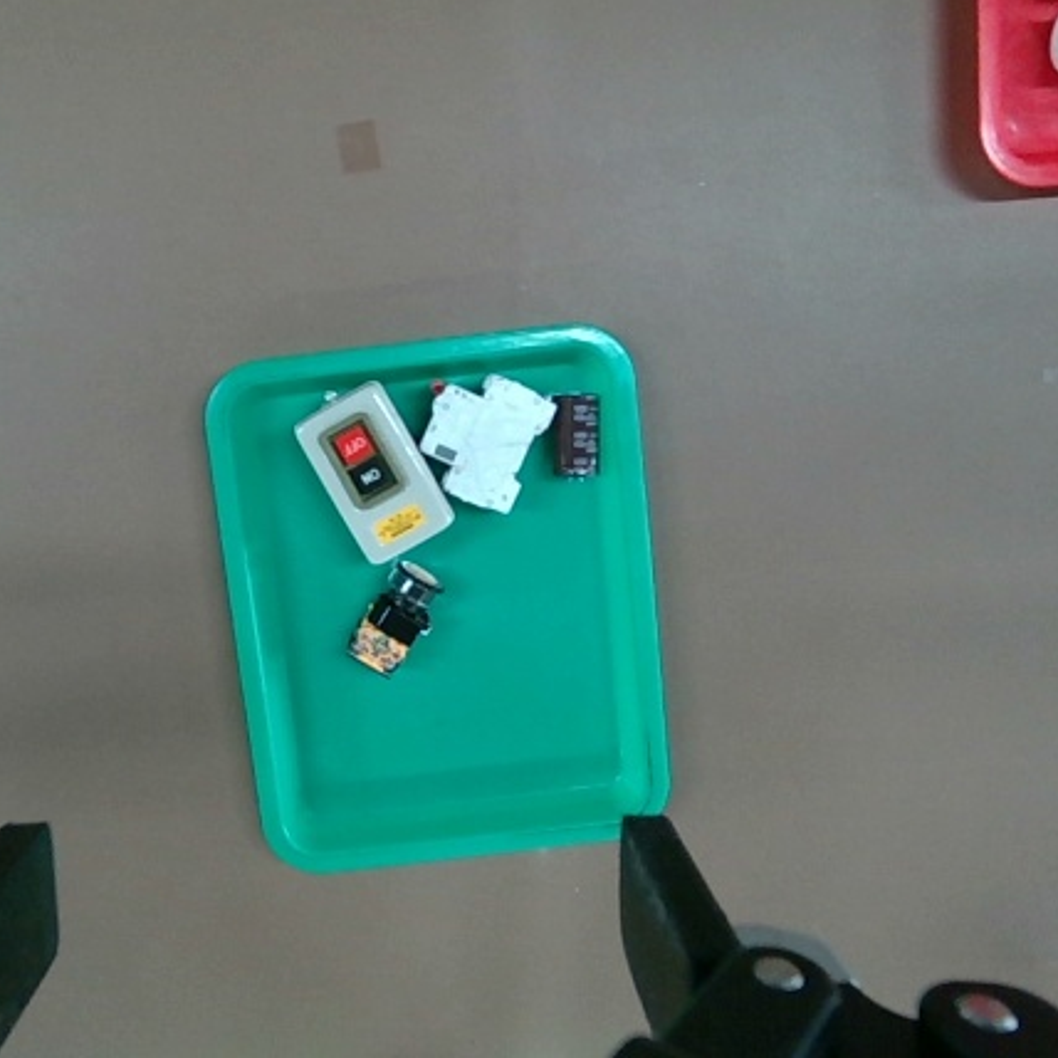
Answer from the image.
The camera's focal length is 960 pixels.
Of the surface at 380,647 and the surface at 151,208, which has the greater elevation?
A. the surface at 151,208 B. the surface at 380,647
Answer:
B
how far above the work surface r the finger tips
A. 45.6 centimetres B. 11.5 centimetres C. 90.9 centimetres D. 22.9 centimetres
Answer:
A
